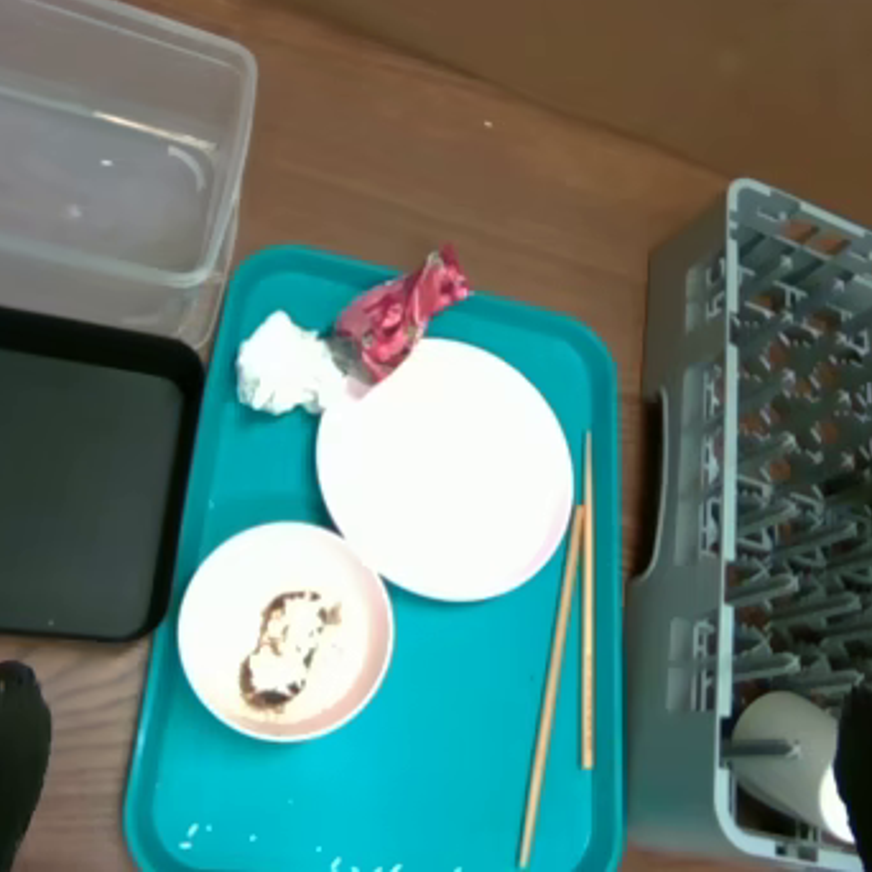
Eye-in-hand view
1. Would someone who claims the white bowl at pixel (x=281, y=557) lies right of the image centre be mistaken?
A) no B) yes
B)
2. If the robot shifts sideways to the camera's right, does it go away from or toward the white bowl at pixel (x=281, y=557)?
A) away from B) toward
A)
